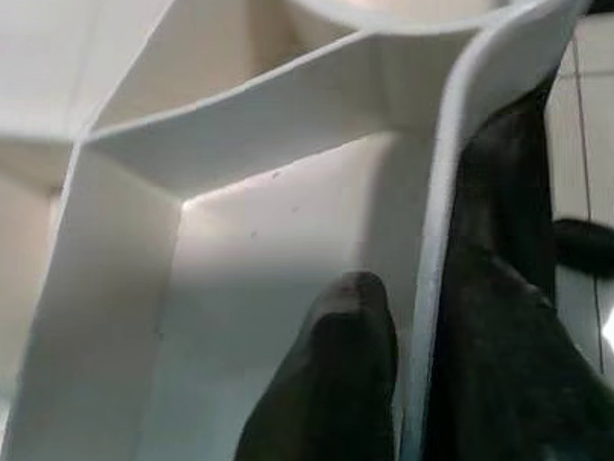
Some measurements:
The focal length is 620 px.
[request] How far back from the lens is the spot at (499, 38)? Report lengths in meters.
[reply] 0.084
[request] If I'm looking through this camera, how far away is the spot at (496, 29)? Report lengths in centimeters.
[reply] 8.3
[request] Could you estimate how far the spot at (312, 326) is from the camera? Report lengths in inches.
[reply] 3.3
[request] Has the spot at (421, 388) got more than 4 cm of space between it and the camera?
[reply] yep
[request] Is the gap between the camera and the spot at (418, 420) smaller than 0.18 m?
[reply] yep
